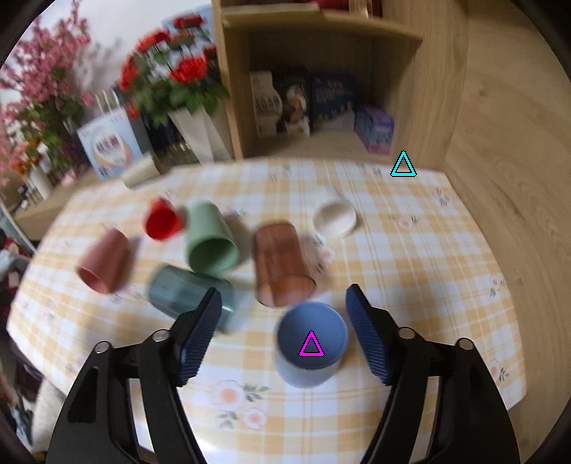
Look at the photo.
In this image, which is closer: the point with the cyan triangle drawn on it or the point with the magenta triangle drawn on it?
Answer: the point with the magenta triangle drawn on it
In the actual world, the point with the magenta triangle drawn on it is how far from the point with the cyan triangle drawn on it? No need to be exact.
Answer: 53 cm
